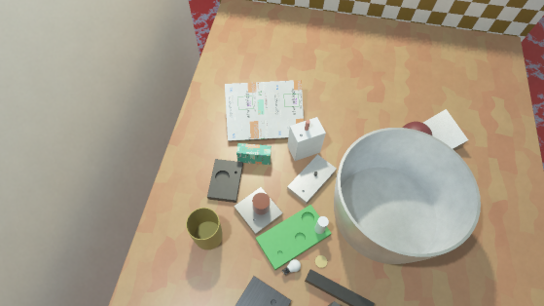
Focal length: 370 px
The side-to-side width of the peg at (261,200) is 3.4 centimetres.
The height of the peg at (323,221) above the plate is 4.7 centimetres.
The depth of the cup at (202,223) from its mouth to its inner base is 7.0 centimetres.
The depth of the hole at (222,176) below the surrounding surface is 0.8 centimetres.
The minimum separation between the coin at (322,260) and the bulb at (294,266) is 2.9 centimetres.
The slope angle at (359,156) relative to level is 83 degrees.
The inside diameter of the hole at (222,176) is 3.0 centimetres.
